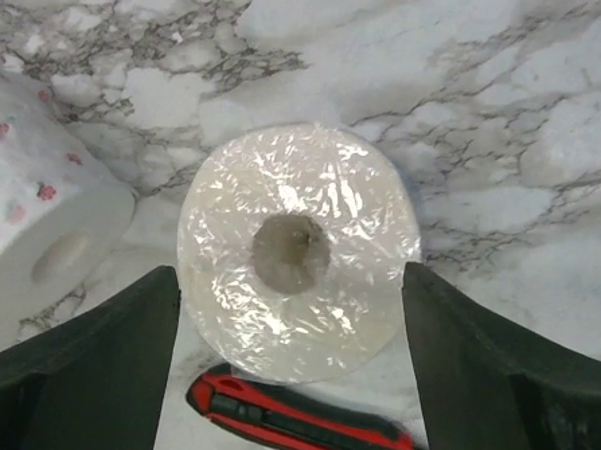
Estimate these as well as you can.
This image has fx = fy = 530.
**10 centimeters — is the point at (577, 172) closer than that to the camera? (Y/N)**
N

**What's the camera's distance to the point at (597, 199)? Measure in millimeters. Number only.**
287

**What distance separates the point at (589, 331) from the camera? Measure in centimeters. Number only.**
29.1

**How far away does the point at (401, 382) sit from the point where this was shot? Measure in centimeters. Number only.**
31.8

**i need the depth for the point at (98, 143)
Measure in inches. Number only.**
14.3

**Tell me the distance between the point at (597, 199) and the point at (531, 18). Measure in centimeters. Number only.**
10.9

